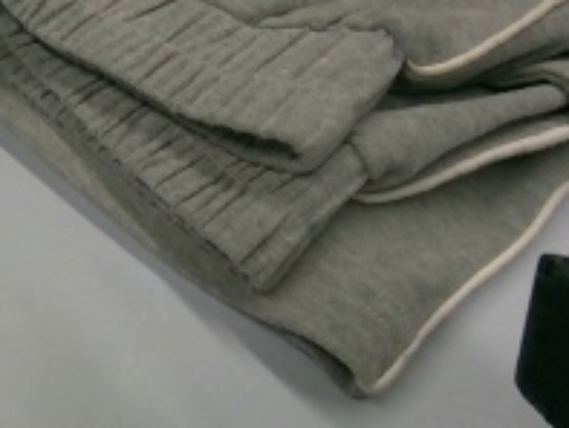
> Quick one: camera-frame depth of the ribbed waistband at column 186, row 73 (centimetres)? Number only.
17.0
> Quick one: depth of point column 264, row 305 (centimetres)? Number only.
15.8
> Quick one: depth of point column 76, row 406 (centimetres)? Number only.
14.7
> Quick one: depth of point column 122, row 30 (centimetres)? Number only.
18.1
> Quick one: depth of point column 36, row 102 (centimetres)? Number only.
19.0
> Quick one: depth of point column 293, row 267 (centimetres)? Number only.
16.3
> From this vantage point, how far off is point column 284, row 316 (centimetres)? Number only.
15.3
